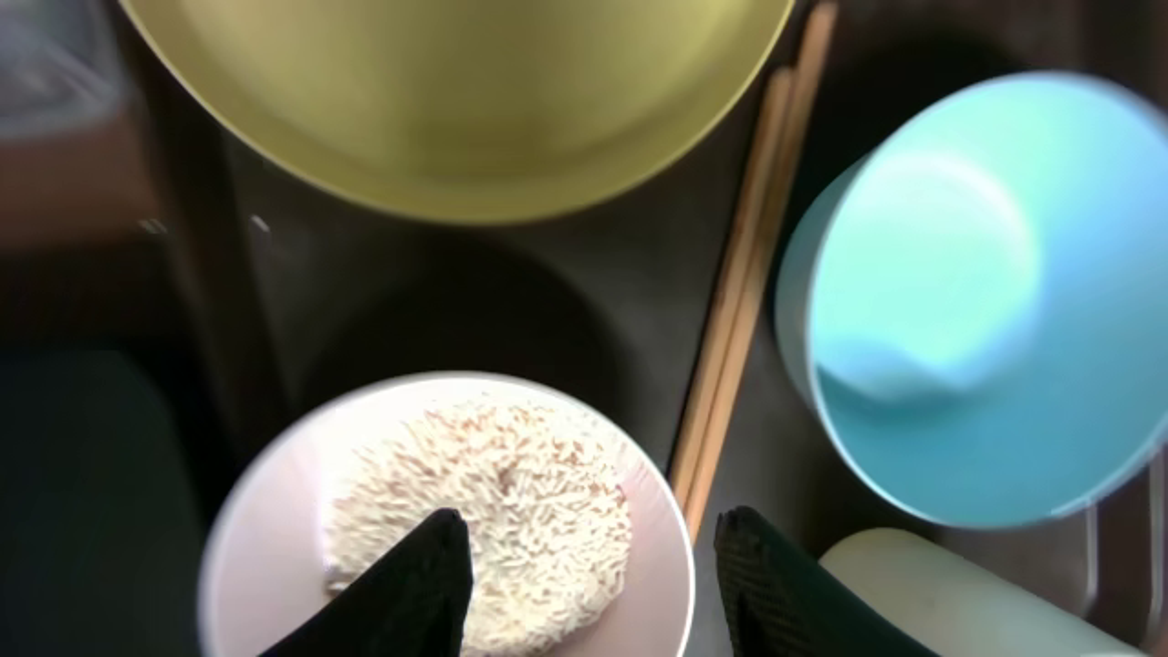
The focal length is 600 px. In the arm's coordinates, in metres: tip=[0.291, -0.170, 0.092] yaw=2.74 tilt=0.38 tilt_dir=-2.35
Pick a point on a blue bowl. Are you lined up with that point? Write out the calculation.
Blue bowl: at (971, 291)
Spot straight below the gripper: (546, 414)
Error right in the picture ≈ 0.146 m
Error up in the picture ≈ 0.036 m
Picture right, in the arm's axes = (cos(yaw), sin(yaw)) = (cos(2.74), sin(2.74)) = (-0.920, 0.391)
Picture up, in the arm's axes = (-sin(yaw), cos(yaw)) = (-0.391, -0.920)
Move = error right × picture right + error up × picture up = 0.146 × (-0.920, 0.391) + 0.036 × (-0.391, -0.920) = (-0.148, 0.024) m
New position = tip + move = (0.291, -0.170) + (-0.148, 0.024) = (0.143, -0.146) m
Length of the move = √((-0.148)² + 0.024²) = 0.150 m
Lined up (within 0.02 m)? 0.150 ≥ 0.02, so no
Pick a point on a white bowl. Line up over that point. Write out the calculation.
White bowl: at (241, 610)
Spot straight below the gripper: (546, 414)
Error right in the picture ≈ -0.081 m
Error up in the picture ≈ -0.046 m
Picture right, in the arm's axes = (cos(yaw), sin(yaw)) = (cos(2.74), sin(2.74)) = (-0.920, 0.391)
Picture up, in the arm's axes = (-sin(yaw), cos(yaw)) = (-0.391, -0.920)
Move = error right × picture right + error up × picture up = -0.081 × (-0.920, 0.391) + (-0.046) × (-0.391, -0.920) = (0.093, 0.011) m
New position = tip + move = (0.291, -0.170) + (0.093, 0.011) = (0.384, -0.159) m
Length of the move = √(0.093² + 0.011²) = 0.094 m
Lined up to begin with (within 0.02 m)? 0.094 ≥ 0.02, so no
